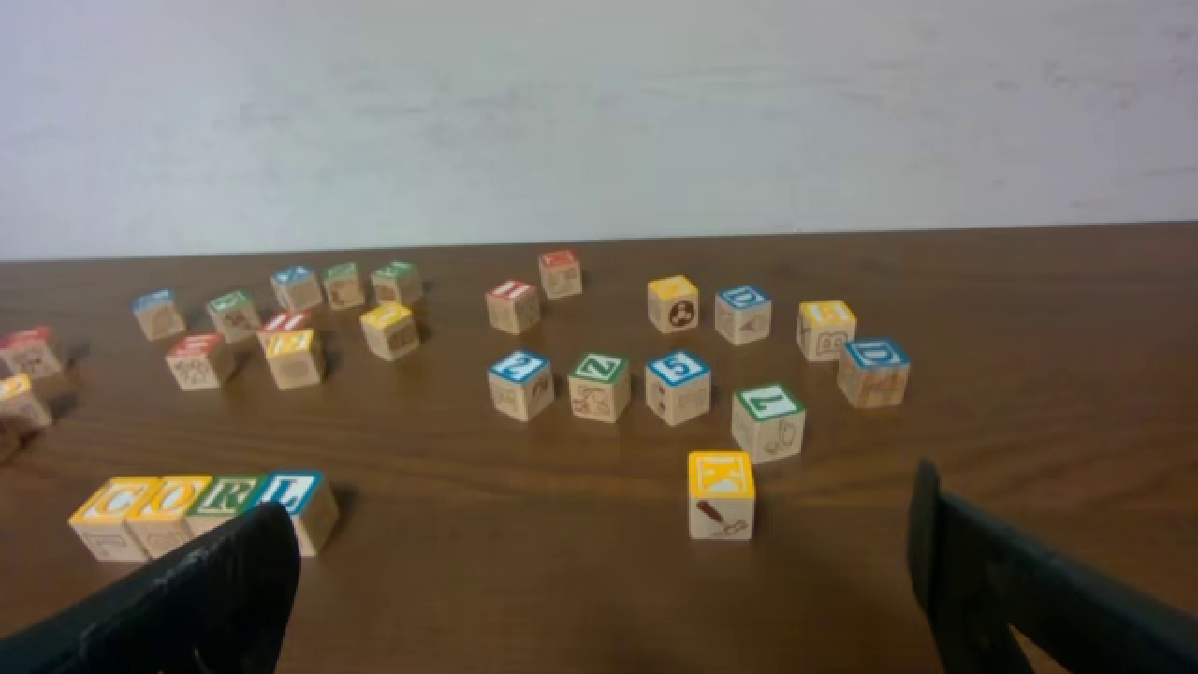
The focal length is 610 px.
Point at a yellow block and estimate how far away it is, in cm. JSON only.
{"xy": [721, 468], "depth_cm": 29.0}
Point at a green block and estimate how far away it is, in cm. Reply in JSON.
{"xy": [601, 367], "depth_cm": 37.4}
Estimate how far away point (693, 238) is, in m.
0.605
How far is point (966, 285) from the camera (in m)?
0.478
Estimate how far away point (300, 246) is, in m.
0.657
